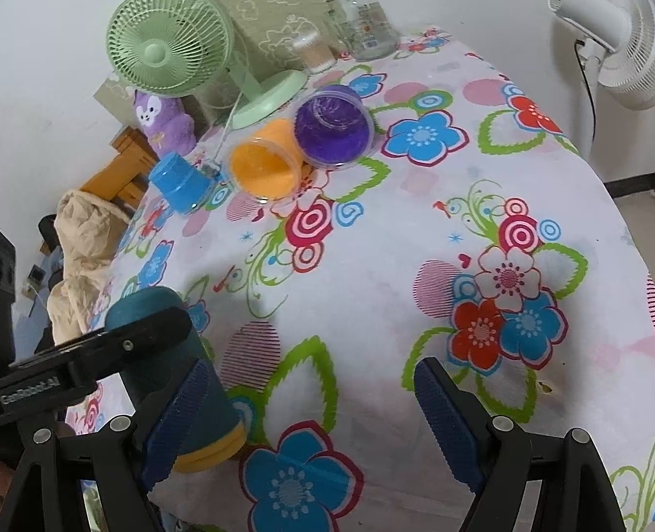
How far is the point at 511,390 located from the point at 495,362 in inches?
0.70

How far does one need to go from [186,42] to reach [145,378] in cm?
43.4

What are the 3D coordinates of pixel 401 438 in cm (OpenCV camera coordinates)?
(4.0, 8.9, 13.6)

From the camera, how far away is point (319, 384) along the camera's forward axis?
0.575 feet

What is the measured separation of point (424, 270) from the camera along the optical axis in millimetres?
183

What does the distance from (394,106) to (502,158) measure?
0.151m

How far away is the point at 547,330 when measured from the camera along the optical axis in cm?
12.7

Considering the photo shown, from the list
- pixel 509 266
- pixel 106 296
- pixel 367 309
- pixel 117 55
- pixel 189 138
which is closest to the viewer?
pixel 509 266

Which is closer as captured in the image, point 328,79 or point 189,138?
point 328,79

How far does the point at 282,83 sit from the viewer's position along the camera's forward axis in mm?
472

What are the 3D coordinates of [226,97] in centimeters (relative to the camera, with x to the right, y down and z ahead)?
(-22.8, -39.4, 59.6)

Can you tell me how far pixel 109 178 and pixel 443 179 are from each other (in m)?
0.905

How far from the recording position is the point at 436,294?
0.560ft

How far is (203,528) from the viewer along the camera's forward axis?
14.4 cm

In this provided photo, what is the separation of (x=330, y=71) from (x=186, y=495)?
0.608m

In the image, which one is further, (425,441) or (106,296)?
(106,296)

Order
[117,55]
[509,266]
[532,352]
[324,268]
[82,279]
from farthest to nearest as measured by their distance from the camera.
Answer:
[82,279], [117,55], [324,268], [509,266], [532,352]

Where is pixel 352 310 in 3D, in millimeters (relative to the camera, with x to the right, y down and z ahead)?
(16, 29, 193)

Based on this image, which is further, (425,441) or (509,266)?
(509,266)

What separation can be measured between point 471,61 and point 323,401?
0.410 m

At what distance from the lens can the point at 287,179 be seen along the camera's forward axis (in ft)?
1.012

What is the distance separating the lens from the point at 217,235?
0.323m

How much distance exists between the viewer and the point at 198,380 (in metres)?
0.100
